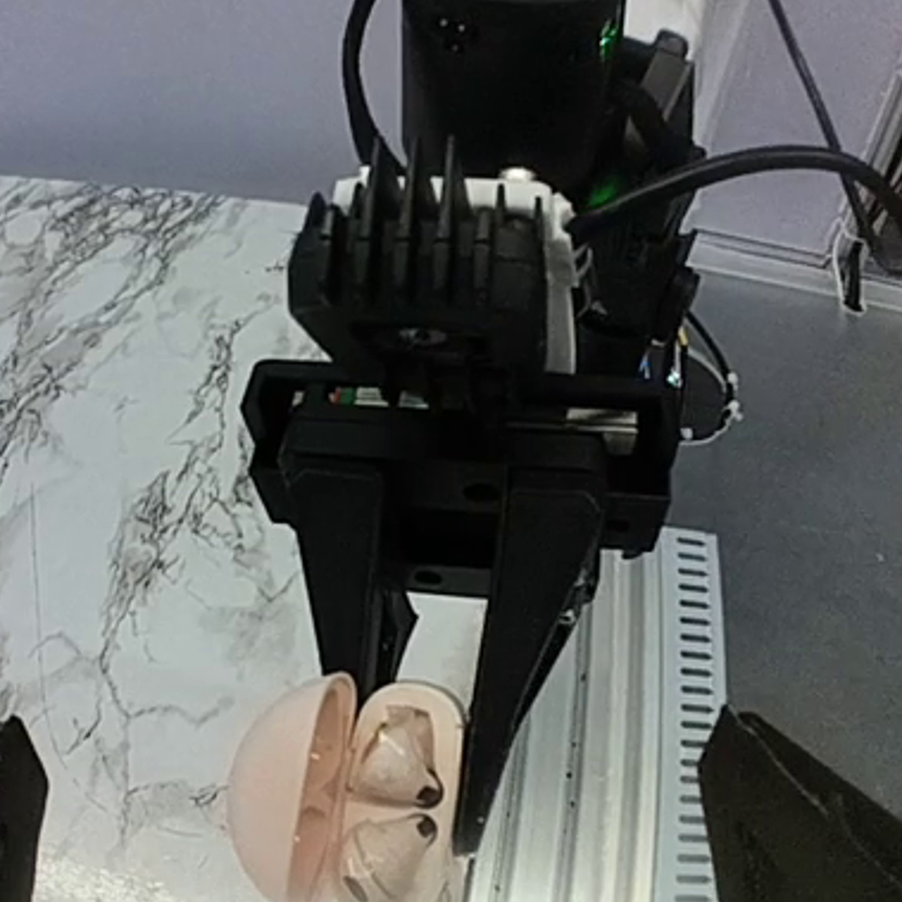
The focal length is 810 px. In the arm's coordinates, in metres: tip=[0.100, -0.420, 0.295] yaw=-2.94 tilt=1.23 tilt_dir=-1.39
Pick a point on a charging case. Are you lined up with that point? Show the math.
Charging case: at (336, 812)
Going straight down, the gripper lands at: (361, 843)
Error right in the image: about -0.004 m
Error up in the image: about 0.006 m
Image right, in the arm's axes = (cos(yaw), sin(yaw)) = (cos(-2.94), sin(-2.94)) = (-0.980, -0.200)
Image up, in the arm's axes = (-sin(yaw), cos(yaw)) = (0.200, -0.980)
Move = error right * image right + error up * image up = -0.004 * (-0.980, -0.200) + 0.006 * (0.200, -0.980) = (0.005, -0.005) m
New position = tip + move = (0.100, -0.420) + (0.005, -0.005) = (0.105, -0.425) m
Length of the move = sqrt(0.005^2 + (-0.005)^2) = 0.007 m
Lined up (within 0.02 m)? 0.007 < 0.02, so yes
